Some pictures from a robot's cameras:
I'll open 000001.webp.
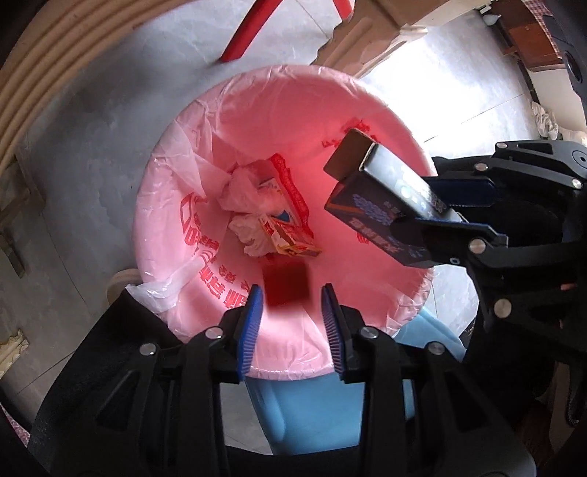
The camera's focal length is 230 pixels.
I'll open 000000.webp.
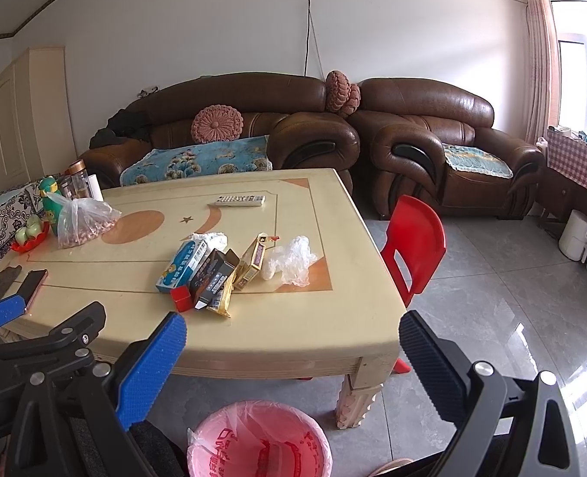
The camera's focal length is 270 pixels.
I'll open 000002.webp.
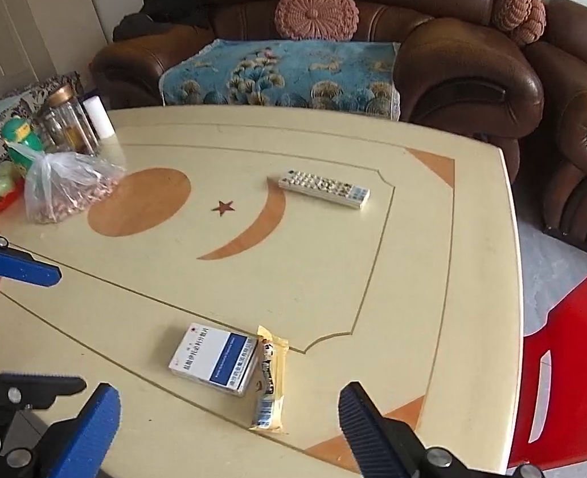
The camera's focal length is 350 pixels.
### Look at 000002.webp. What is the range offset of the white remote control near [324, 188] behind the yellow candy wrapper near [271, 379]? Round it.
22 cm

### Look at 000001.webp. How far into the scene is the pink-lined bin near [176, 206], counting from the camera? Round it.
17 cm

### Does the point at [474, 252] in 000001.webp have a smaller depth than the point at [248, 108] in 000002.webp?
Yes

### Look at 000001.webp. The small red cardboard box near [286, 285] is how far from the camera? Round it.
32 cm

